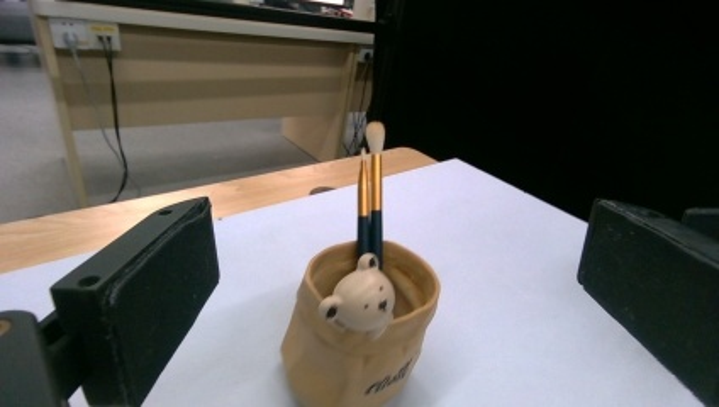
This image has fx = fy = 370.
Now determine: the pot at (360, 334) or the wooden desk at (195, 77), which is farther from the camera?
the wooden desk

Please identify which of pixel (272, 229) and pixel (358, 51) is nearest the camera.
pixel (272, 229)

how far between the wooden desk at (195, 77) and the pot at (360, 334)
4.9 ft

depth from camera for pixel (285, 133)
7.8 ft

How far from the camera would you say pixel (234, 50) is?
4.8 ft

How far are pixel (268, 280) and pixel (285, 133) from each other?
7.2 ft

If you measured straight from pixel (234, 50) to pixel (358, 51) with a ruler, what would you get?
2.1 ft

